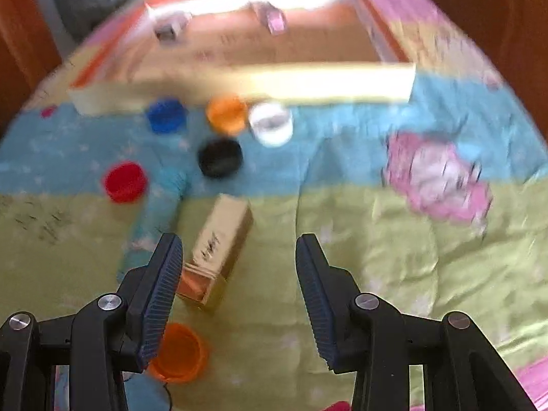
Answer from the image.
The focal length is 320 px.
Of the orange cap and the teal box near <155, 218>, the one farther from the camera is the teal box.
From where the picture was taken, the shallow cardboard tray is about 237 mm away.
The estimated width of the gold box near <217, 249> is 22 mm.
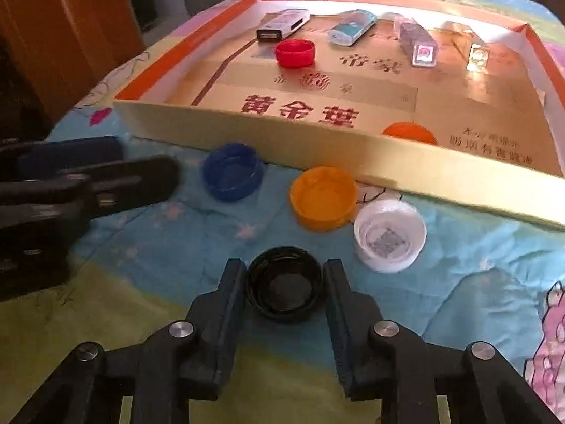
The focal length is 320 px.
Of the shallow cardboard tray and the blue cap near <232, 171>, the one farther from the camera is the blue cap.
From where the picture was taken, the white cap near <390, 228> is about 129 mm away.
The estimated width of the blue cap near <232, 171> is 32 mm.
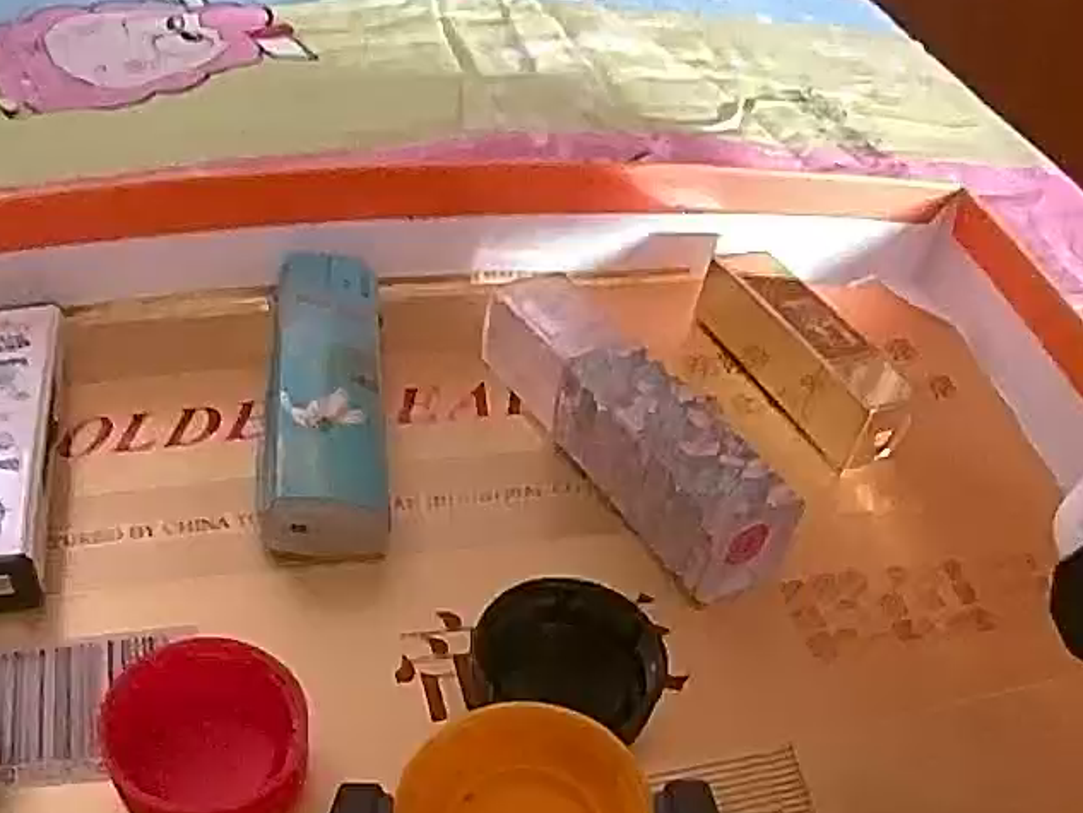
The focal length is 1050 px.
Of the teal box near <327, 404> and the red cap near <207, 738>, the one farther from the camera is the teal box.
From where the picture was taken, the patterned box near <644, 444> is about 188 mm away.
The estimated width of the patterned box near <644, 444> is 27 mm.
